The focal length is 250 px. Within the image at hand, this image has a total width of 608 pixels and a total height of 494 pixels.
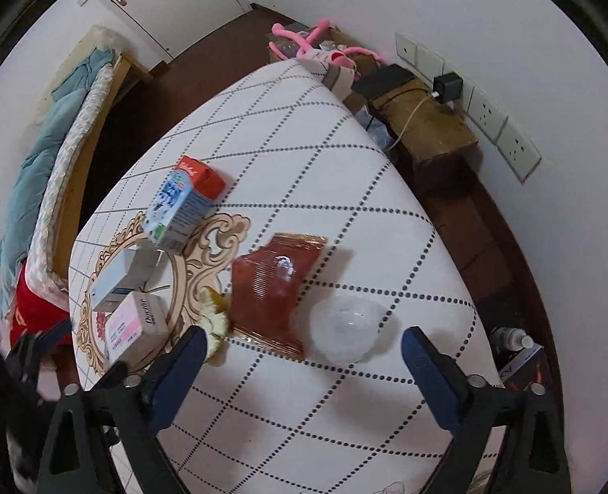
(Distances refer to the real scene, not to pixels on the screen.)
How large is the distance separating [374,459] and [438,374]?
0.379ft

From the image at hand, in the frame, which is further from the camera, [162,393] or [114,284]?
[114,284]

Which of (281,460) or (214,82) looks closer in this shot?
(281,460)

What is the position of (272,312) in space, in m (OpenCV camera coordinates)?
(-0.019, 0.041, 0.151)

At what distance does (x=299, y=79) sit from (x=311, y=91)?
0.03 metres

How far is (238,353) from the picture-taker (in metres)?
0.17

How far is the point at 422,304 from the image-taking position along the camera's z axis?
0.14m

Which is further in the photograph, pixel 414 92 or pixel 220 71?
pixel 220 71

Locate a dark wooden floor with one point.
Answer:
(233, 38)

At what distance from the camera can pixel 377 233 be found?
6.48 inches

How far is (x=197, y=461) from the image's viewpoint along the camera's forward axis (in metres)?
0.16

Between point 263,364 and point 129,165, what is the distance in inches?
59.17

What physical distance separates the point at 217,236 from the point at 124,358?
0.16m

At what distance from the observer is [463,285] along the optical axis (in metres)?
0.14

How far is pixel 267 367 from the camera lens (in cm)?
16.5

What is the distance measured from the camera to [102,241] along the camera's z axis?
295mm

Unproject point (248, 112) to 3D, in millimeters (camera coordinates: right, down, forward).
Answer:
(-62, -151, 244)

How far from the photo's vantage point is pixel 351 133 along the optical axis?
0.633 ft
